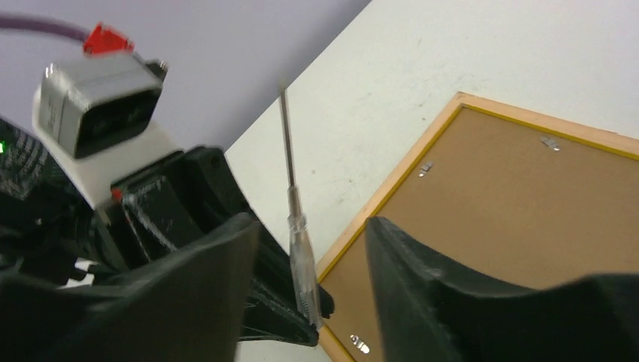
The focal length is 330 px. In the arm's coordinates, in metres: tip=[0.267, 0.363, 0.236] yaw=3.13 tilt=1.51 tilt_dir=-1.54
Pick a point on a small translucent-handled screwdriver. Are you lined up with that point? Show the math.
Small translucent-handled screwdriver: at (302, 260)
Spot straight below the gripper: (441, 320)
Offset right in the picture ≈ -0.025 m
Offset up in the picture ≈ -0.003 m
Picture right, in the arm's axes = (cos(yaw), sin(yaw)) = (cos(3.13), sin(3.13)) = (-1.000, 0.012)
Picture up, in the arm's axes = (-sin(yaw), cos(yaw)) = (-0.012, -1.000)
Move = offset right × picture right + offset up × picture up = -0.025 × (-1.000, 0.012) + (-0.003) × (-0.012, -1.000) = (0.025, 0.003) m
Goal = tip + move = (0.267, 0.363) + (0.025, 0.003) = (0.292, 0.366) m
Length of the move = √(0.025² + 0.003²) = 0.025 m
Lined up (within 0.02 m)? 0.025 ≥ 0.02, so no
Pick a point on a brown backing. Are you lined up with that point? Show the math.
Brown backing: at (524, 209)
Spot straight below the gripper: (441, 320)
Offset right in the picture ≈ 0.100 m
Offset up in the picture ≈ 0.087 m
Picture right, in the arm's axes = (cos(yaw), sin(yaw)) = (cos(3.13), sin(3.13)) = (-1.000, 0.012)
Picture up, in the arm's axes = (-sin(yaw), cos(yaw)) = (-0.012, -1.000)
Move = offset right × picture right + offset up × picture up = 0.100 × (-1.000, 0.012) + 0.087 × (-0.012, -1.000) = (-0.101, -0.086) m
Goal = tip + move = (0.267, 0.363) + (-0.101, -0.086) = (0.166, 0.277) m
Length of the move = √((-0.101)² + (-0.086)²) = 0.133 m
Lined up (within 0.02 m)? 0.133 ≥ 0.02, so no
